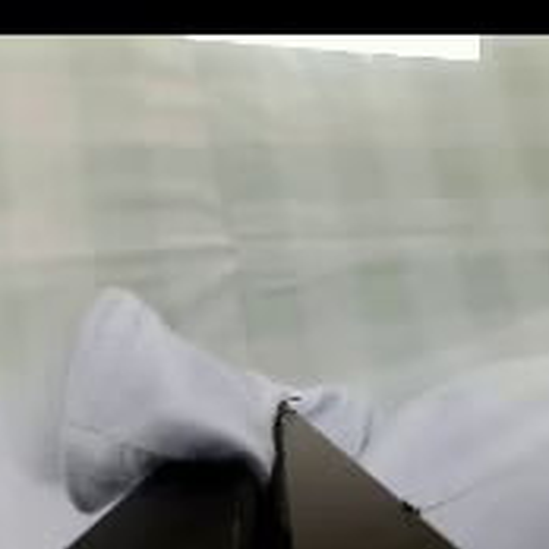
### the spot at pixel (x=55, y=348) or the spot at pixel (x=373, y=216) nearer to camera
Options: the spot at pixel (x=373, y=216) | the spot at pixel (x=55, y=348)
the spot at pixel (x=55, y=348)

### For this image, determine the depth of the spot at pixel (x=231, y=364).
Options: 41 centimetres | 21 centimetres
41 centimetres

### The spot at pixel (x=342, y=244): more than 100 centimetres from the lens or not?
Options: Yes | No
No

